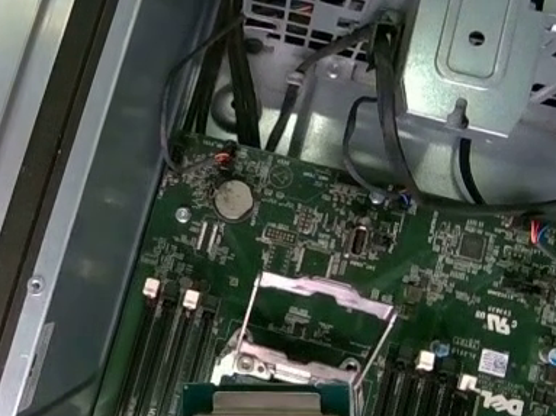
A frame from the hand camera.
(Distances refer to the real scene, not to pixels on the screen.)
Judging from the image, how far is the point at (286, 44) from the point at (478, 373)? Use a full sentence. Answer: The distance from the point at (286, 44) to the point at (478, 373) is 19.7 cm.
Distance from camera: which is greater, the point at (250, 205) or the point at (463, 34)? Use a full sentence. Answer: Between the point at (250, 205) and the point at (463, 34), the object deeper in the scene is the point at (250, 205).
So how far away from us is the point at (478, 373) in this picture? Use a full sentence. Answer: The point at (478, 373) is at a depth of 30.0 cm.
